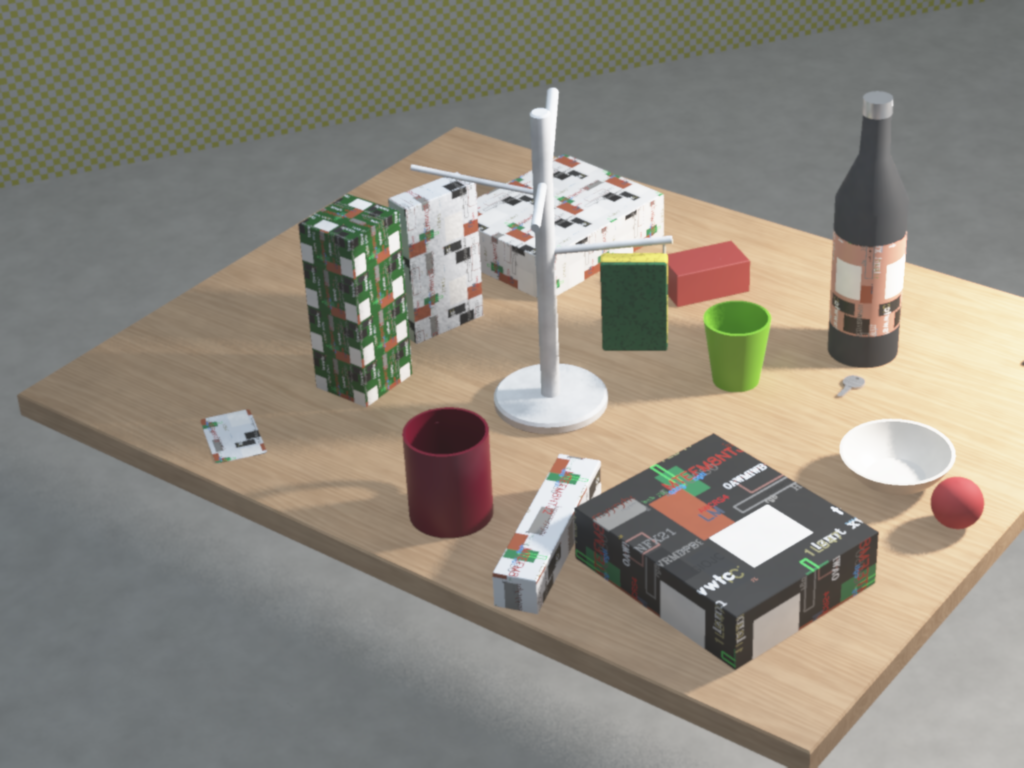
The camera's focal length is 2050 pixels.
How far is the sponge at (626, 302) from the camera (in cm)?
205.0
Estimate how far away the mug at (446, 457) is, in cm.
201.8
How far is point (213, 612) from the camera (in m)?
3.20
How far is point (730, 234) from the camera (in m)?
2.46
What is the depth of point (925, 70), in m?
4.74
